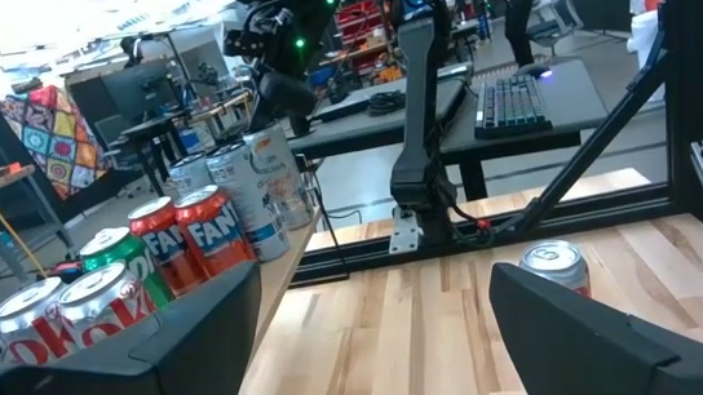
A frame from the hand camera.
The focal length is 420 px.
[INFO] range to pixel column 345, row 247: 79.8 cm
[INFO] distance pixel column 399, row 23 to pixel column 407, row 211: 34.0 cm
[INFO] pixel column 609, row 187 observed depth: 73.0 cm
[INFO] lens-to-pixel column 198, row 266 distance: 51.8 cm
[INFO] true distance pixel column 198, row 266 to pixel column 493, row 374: 37.0 cm
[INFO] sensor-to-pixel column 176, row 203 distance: 49.5 cm
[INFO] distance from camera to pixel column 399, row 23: 67.6 cm
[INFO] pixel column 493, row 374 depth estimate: 46.1 cm
